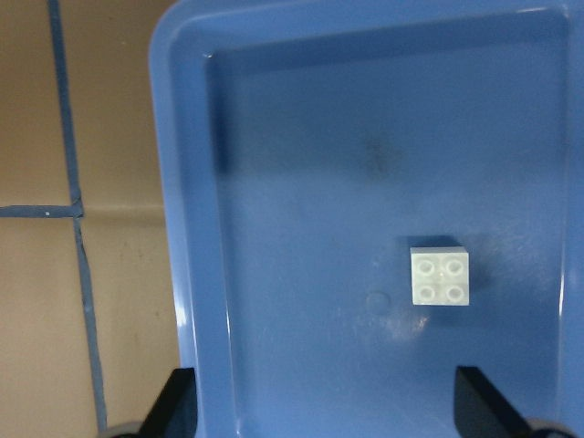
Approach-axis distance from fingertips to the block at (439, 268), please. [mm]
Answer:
92 millimeters from the fingertips.
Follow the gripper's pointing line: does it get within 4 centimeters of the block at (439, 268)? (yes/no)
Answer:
no
